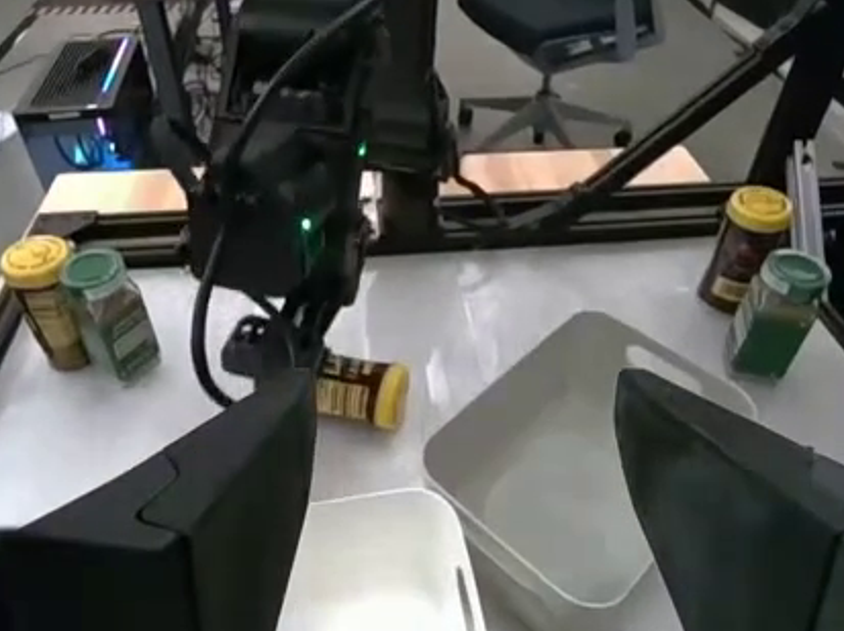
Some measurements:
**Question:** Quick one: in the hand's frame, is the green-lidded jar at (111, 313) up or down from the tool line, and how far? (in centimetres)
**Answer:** 13.1 cm down

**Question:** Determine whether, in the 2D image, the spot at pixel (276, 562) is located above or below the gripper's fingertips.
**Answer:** below

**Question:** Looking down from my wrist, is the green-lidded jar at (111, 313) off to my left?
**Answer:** yes

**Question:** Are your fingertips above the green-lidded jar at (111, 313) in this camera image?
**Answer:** no

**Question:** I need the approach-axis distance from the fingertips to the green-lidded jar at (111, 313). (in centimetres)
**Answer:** 35.9 cm

